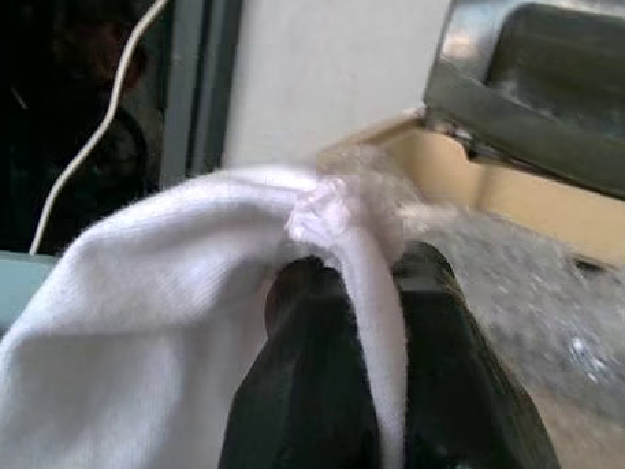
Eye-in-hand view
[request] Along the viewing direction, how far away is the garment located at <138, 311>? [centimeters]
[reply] 8.5 cm
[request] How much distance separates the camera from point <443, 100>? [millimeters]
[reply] 598 mm
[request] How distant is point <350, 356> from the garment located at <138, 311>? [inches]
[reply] 1.5 in
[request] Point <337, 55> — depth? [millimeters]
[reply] 769 mm
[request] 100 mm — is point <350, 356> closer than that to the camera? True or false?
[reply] true
